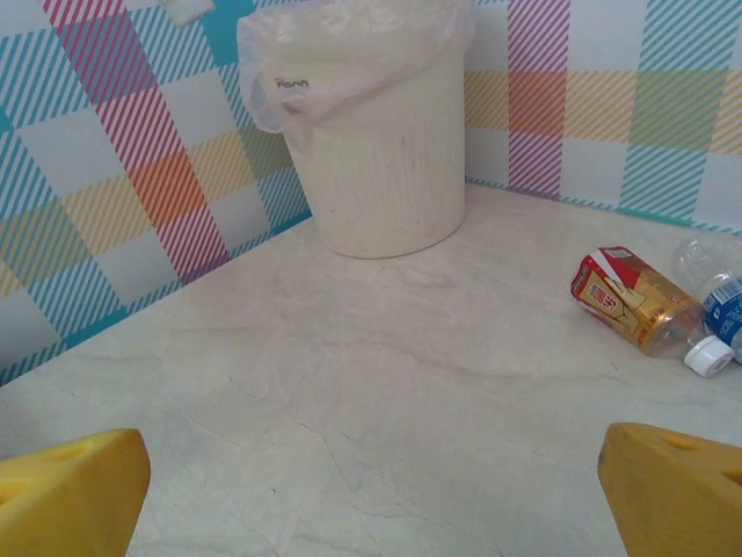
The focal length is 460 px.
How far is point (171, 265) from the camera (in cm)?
69.2
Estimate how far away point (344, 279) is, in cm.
58.7
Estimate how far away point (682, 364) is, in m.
0.379
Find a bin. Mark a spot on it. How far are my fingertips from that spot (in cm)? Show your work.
Where the fingertips would meet: at (372, 452), depth ≈ 9.3 cm
Bin: at (384, 174), depth ≈ 53.4 cm
Ahead = object depth − fingertip depth = 53.4 − 9.3 = 44.1 cm
Right of the fingertips ≈ 2.0 cm
Down from the fingertips ≈ -15.8 cm
Straight-line distance = √(ahead² + right² + down²) = √(44.1² + 2.0² + (-15.8)²) = 46.9 cm
